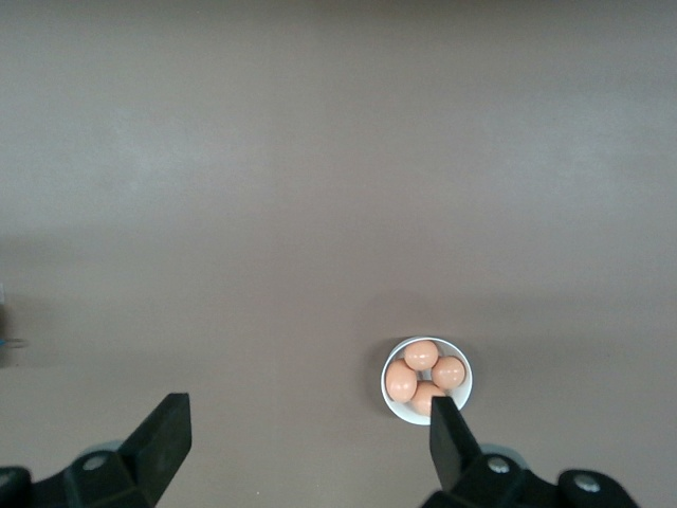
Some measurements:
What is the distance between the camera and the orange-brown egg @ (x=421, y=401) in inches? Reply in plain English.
Estimated at 20.7 inches.
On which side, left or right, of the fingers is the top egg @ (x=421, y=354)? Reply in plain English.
The top egg @ (x=421, y=354)? right.
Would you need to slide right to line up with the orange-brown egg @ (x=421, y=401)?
Yes
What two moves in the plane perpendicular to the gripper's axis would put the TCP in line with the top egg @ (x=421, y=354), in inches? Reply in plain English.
It's 4.6 inches right and 4.2 inches down in the gripper's frame.
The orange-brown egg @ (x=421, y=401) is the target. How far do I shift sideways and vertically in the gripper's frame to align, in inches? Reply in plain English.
Go 4.6 inches right and 6.7 inches down.
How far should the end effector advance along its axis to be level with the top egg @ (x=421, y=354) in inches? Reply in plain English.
Approximately 13.8 inches.
